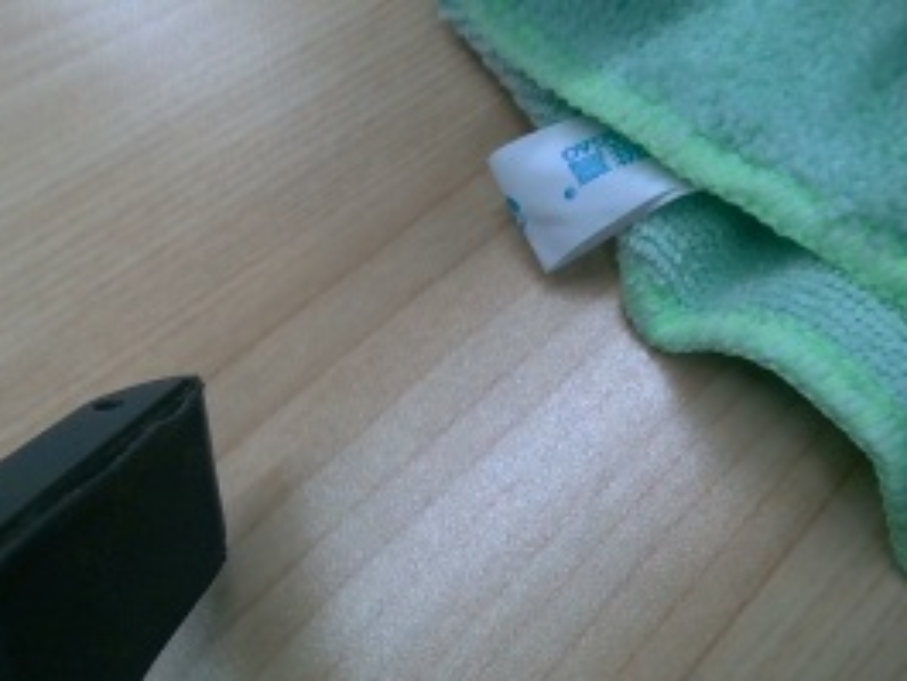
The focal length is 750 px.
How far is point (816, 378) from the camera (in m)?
0.093
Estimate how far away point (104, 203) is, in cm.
12.5
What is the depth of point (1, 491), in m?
0.061
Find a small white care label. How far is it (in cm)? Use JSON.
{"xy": [580, 179], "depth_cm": 10.8}
